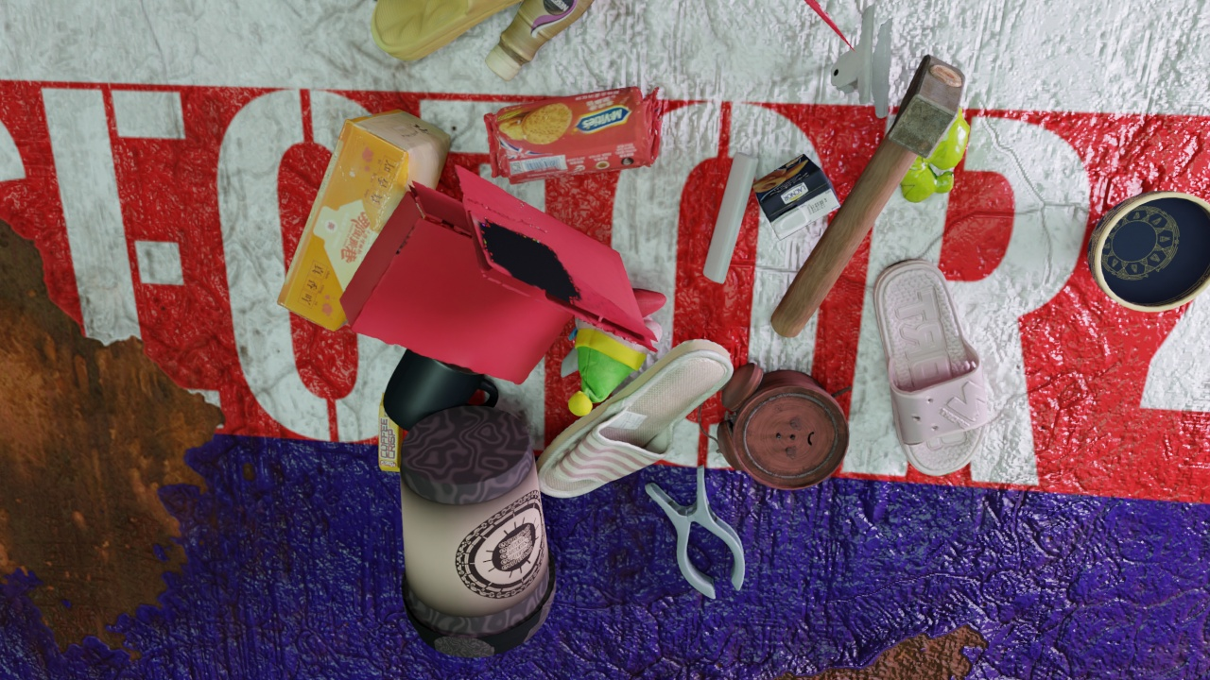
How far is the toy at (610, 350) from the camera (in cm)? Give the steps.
Edge pixels: (634, 289), (594, 405)
Actual span across the line of sight ≈ 12.7 cm
Span in pixels = √((634 − 594)² + (405 − 289)²) = 123 px
Focal length ≈ 870 px
Distance = focal length × actual span / span in pixels = 870 × 12.7 / 123 = 89.8 cm
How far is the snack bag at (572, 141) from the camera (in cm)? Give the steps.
Edge pixels: (488, 146), (661, 123)
Actual span across the line of sight ≈ 17.0 cm
Span in pixels = √((661 − 488)² + (146 − 123)²) = 175 px
Distance = focal length × actual span / span in pixels = 870 × 17.0 / 175 = 84.5 cm
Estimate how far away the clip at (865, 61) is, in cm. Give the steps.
Edge pixels: (869, 6), (864, 103)
Actual span across the line of sight ≈ 9.0 cm
Span in pixels = √((869 − 864)² + (103 − 6)²) = 97 px
Distance = focal length × actual span / span in pixels = 870 × 9.0 / 97 = 80.7 cm
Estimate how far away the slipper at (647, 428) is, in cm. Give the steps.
Edge pixels: (543, 494), (729, 356)
Actual span across the line of sight ≈ 24.5 cm
Span in pixels = √((729 − 543)² + (494 − 356)²) = 232 px
Distance = focal length × actual span / span in pixels = 870 × 24.5 / 232 = 91.9 cm
